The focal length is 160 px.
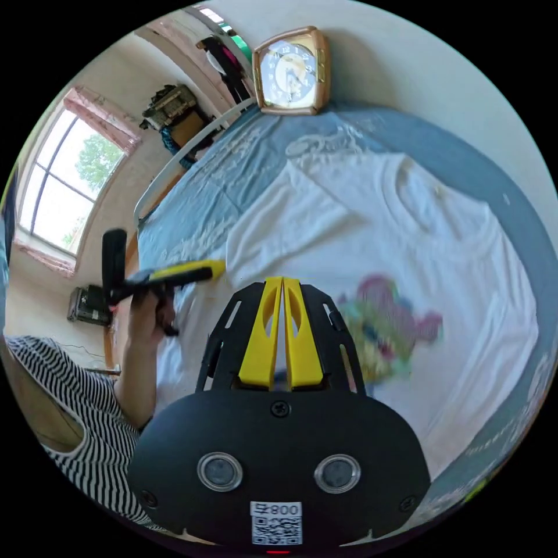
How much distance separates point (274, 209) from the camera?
0.311 meters

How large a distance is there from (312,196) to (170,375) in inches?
20.53

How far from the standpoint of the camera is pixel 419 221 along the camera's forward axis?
19.0cm

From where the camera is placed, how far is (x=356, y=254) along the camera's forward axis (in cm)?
22.6

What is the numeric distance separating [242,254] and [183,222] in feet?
1.216

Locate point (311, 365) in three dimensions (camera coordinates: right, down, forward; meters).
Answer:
(0.013, 0.035, 0.063)

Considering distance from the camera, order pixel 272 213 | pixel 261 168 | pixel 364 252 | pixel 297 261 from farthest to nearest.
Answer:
pixel 261 168 > pixel 272 213 > pixel 297 261 > pixel 364 252

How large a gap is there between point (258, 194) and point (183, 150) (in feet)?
2.318

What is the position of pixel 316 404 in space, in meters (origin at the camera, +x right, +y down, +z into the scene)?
(0.012, 0.041, 0.045)

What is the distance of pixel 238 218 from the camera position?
0.376 meters

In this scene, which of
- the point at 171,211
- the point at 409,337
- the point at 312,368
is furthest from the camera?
the point at 171,211

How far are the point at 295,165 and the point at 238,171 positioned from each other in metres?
0.236

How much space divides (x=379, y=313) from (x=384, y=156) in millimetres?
313

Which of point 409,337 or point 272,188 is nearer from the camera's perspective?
point 409,337

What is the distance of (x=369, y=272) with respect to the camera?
21.2cm

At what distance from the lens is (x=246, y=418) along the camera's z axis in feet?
0.133

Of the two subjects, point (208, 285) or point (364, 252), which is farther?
point (208, 285)

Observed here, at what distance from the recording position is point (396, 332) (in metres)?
0.177

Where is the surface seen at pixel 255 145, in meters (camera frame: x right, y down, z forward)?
(-0.096, -0.510, 0.475)

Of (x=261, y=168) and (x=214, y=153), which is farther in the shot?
(x=214, y=153)

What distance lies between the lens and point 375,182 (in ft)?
0.778

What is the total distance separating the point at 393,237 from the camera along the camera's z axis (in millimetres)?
207

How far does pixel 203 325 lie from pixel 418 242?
0.411 metres
